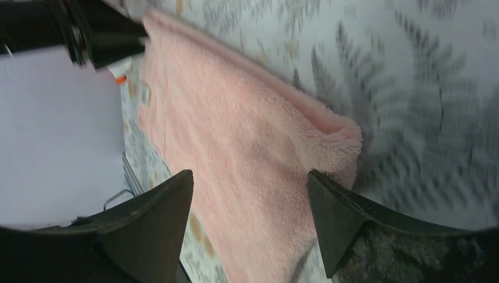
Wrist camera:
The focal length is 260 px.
Sighting down the gripper, is the pink towel at (233, 127) within 15 millimeters of that line? Reply YES or NO.
Answer:
NO
Is the pink towel at (233, 127) beyond where the jaws end up after a 32 millimeters advance along their pointing direction? Reply YES or NO.
Answer:
YES
